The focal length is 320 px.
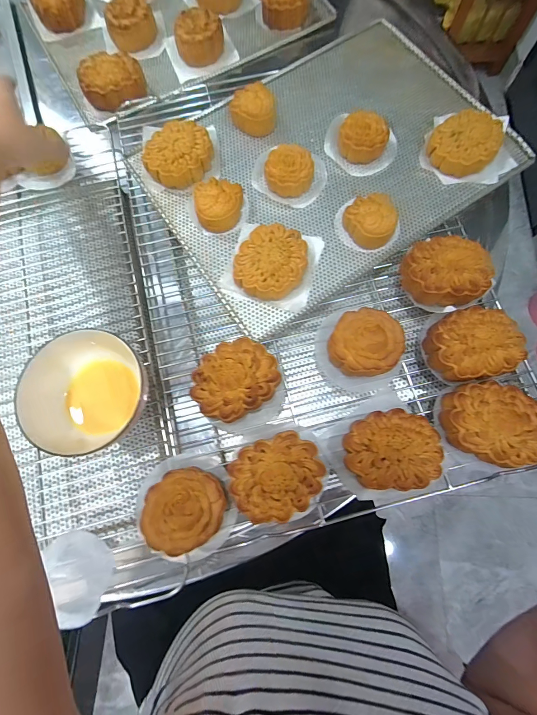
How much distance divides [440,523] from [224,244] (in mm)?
1022

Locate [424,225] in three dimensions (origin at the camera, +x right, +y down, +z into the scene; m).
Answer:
(0.195, -0.165, 0.404)

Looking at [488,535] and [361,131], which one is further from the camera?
[488,535]

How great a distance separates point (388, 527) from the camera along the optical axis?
3.166 feet

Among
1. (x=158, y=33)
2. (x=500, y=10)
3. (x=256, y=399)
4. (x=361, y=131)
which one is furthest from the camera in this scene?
(x=500, y=10)

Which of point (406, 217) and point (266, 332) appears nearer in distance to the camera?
point (266, 332)

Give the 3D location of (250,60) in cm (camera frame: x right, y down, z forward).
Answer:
(-2.9, -46.4, 50.4)

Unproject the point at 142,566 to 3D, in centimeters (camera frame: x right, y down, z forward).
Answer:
(-12.6, 20.9, 32.2)

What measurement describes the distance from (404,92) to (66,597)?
71.3 centimetres

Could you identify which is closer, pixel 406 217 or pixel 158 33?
pixel 406 217

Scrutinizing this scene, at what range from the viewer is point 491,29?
4.603 feet

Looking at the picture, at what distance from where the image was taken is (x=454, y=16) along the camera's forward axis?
137.1cm

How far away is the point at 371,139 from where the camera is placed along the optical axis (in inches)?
15.85

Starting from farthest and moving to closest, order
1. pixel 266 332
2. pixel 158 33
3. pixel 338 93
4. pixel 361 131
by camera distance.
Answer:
pixel 158 33 > pixel 338 93 > pixel 361 131 > pixel 266 332

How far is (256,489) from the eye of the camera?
288mm

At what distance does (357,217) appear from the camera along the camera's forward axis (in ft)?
1.197

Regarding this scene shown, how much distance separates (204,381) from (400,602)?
989mm

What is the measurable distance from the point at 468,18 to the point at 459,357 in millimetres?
1878

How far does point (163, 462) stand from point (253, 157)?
39.7 cm

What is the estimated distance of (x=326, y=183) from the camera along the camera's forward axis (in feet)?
1.367

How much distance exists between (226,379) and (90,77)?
1.604 feet

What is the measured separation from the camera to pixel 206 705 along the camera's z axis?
175 millimetres

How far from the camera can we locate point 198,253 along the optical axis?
39.2 cm
